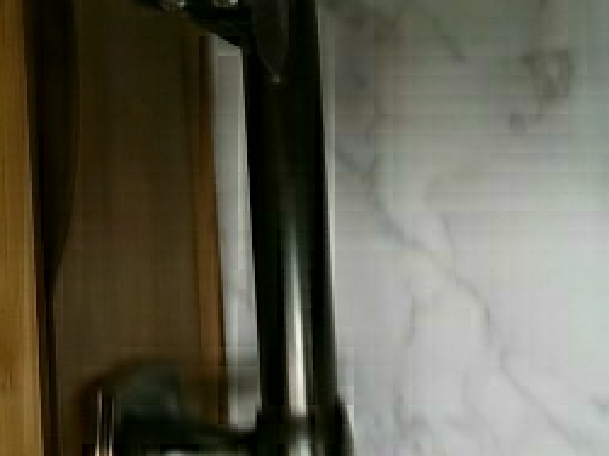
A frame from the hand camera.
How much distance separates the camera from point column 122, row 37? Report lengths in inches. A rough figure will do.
9 inches.
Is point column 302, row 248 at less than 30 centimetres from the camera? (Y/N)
Y.
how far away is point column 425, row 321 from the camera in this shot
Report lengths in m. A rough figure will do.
0.27 metres.
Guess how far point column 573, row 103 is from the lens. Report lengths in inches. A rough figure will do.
10 inches.
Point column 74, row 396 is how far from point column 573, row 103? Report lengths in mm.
188 millimetres.
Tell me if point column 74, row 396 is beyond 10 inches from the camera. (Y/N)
N.
